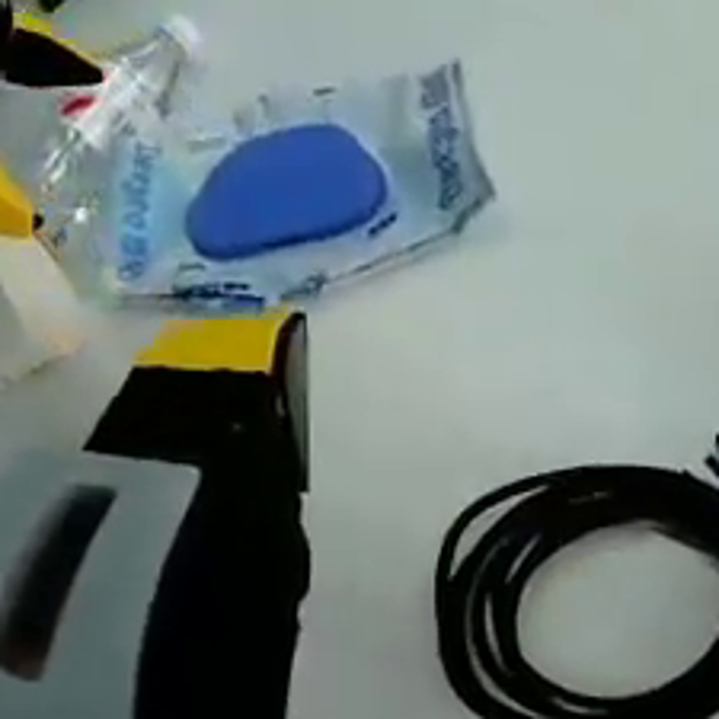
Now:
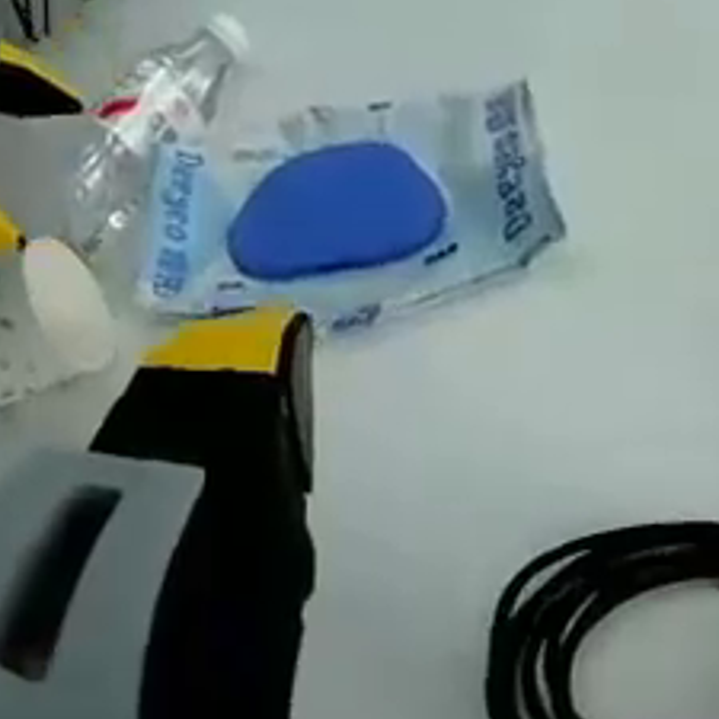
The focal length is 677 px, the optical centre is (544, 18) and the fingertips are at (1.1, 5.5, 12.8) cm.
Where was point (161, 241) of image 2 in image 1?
[123, 229]
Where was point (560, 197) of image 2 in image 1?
[488, 165]
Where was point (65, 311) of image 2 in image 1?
[36, 299]
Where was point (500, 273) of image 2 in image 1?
[435, 239]
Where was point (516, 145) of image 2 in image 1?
[448, 119]
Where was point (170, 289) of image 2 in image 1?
[133, 273]
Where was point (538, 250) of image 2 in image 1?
[470, 215]
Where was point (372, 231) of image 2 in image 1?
[318, 207]
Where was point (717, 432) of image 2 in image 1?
[644, 383]
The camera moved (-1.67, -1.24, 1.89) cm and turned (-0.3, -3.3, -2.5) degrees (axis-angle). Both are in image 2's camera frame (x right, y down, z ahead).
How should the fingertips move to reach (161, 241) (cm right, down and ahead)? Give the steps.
Same point in image 1: (123, 229)
Lens distortion: large, but it has little effect on this depth
Corrected for the turn = (123, 229) rotated by (0.3, 3.3, 2.5) degrees = (168, 201)
Disparity in y = 201 - 241 = -40 px
Pixels from centre = 201 - 18 = 183 px
Depth = (focal length * move down - pixels from centre * move ahead) / disparity = (677 * (-1.24) - 183 * 1.89) / (-40) = (-839.48 - 345.87) / (-40) = -1185.35 / (-40) = 29.6 cm
Right of the camera ~ -19.9 cm
Down from the camera ~ 11.5 cm
From the fingertips = (right, down, depth) - fingertips = (-19.9, 11.5, 29.6) - (1.1, 5.5, 12.8) = (-21.0, 6.0, 16.8) cm
Is that point where the fingertips would close? no
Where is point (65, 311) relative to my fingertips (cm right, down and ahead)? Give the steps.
Same point in image 1: (36, 299)
Lens distortion: too large to triangulate
Estimated depth ~ 23.1 cm
Right of the camera ~ -22.0 cm
Down from the camera ~ 13.5 cm
From the fingertips = (right, down, depth) - fingertips = (-22.0, 13.5, 23.1) - (1.1, 5.5, 12.8) = (-23.1, 8.0, 10.3) cm
Is that point where the fingertips would close? no
